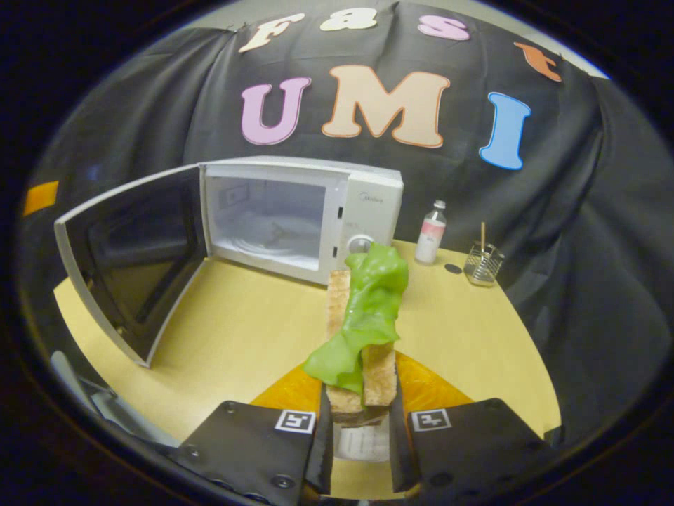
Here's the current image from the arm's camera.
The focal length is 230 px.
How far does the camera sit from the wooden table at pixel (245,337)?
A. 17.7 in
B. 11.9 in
B. 11.9 in
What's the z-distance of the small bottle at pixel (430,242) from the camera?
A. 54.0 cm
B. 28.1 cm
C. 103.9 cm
A. 54.0 cm
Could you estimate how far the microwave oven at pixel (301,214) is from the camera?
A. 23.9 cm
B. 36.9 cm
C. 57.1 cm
C. 57.1 cm
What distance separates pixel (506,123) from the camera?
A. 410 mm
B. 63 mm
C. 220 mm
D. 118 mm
A. 410 mm
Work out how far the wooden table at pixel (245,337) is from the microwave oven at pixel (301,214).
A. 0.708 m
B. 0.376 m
B. 0.376 m
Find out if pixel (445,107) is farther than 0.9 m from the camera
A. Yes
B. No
B. No
